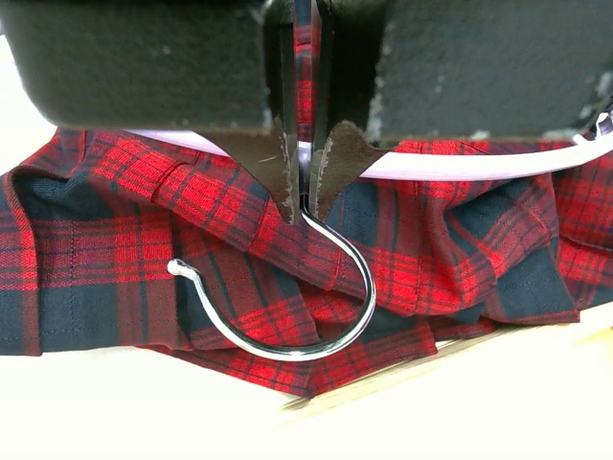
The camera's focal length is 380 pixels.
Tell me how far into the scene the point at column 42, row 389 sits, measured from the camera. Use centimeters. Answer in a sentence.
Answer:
Relative to the camera, the point at column 42, row 389 sits at a depth of 22.5 centimetres.
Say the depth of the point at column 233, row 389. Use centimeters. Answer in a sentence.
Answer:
The picture puts the point at column 233, row 389 at a depth of 25.0 centimetres.
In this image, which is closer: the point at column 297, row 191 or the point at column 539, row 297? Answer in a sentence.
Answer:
When the point at column 297, row 191 and the point at column 539, row 297 are compared by distance to the camera, the closer is the point at column 297, row 191.
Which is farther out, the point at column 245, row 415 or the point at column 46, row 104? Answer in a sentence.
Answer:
For the point at column 245, row 415 versus the point at column 46, row 104, the deeper object is the point at column 245, row 415.
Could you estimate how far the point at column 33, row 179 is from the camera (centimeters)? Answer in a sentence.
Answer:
In camera coordinates, the point at column 33, row 179 has a depth of 21.3 centimetres.
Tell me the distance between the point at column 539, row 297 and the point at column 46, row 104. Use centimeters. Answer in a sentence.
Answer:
The 3D distance between the point at column 539, row 297 and the point at column 46, row 104 comes to 30.1 centimetres.
